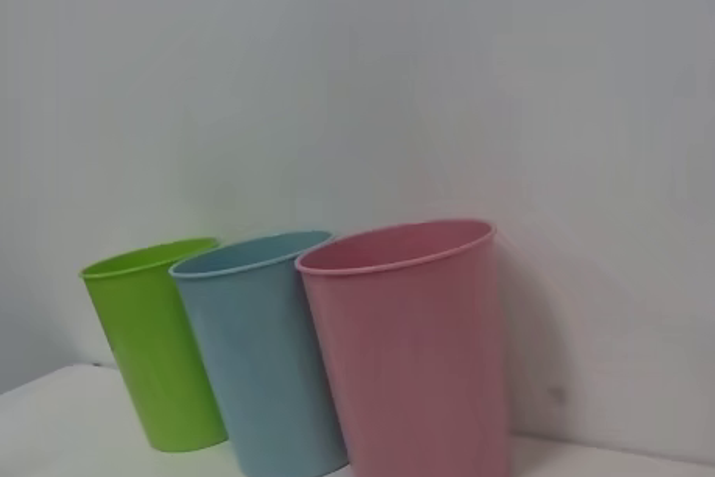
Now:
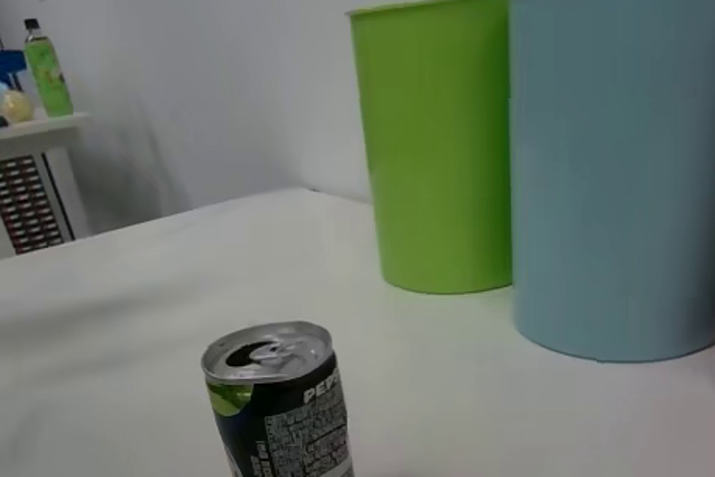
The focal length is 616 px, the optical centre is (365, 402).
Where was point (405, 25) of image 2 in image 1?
[120, 285]
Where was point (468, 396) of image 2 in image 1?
out of view
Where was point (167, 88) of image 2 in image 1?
out of view
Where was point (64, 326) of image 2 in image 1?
out of view
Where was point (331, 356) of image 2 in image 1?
out of view
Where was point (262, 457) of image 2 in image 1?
out of view
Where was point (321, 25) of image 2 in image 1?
[78, 244]
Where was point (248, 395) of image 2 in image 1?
out of view
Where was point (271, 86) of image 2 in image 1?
[46, 285]
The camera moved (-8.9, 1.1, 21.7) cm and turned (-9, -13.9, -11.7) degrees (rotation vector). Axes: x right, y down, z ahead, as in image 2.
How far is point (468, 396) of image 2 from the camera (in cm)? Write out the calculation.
In image 1: out of view, so can't triangulate
Estimated depth ≈ 39.0 cm
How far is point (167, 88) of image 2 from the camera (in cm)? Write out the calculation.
In image 1: out of view, so can't triangulate
Estimated depth ≈ 128.2 cm
